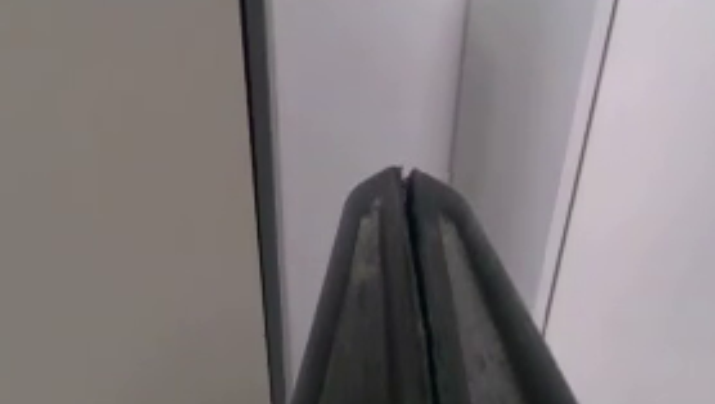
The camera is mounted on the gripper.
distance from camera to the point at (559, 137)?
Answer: 506 mm
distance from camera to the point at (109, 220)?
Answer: 492 mm
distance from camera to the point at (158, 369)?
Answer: 570 mm
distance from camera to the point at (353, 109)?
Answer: 767 mm
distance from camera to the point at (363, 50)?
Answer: 735 mm
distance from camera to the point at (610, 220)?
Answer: 527 mm
